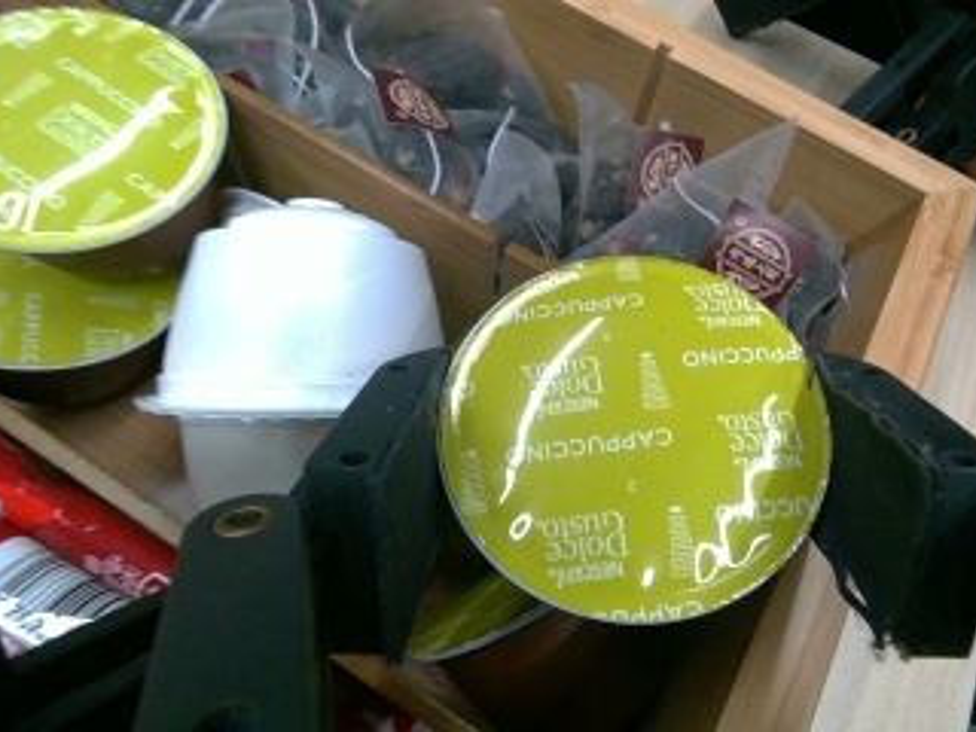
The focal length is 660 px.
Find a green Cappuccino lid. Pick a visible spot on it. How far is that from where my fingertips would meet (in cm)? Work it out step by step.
Where the fingertips would meet: pixel (626, 410), depth ≈ 11.4 cm
Green Cappuccino lid: pixel (635, 431), depth ≈ 8.3 cm
Ahead = object depth − fingertip depth = 8.3 − 11.4 = -3.1 cm
Right of the fingertips ≈ -0.1 cm
Down from the fingertips ≈ 0.1 cm
Straight-line distance = √(ahead² + right² + down²) = √((-3.1)² + (-0.1)² + 0.1²) = 3.1 cm
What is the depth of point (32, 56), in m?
0.122
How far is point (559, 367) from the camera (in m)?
0.087
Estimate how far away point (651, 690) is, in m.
0.119
